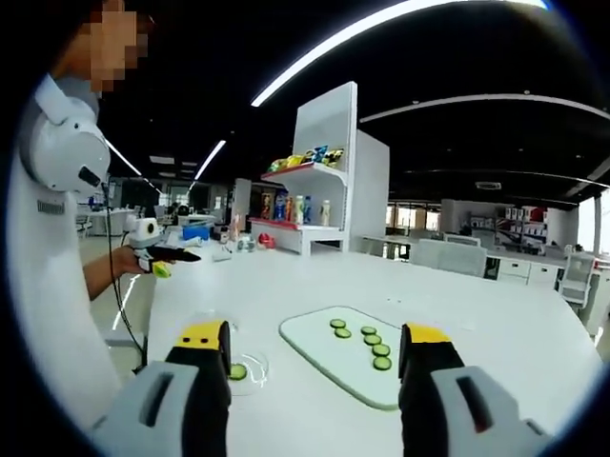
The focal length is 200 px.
the pale green cutting board at [324, 364] depth from viewpoint (inches)	10.0
depth at the point at [203, 343] (inches)	2.7
the point at [459, 227] distance from the pale green cutting board at [324, 364] (inches)	258.2
depth reading for the point at [405, 198] (inches)	234.2
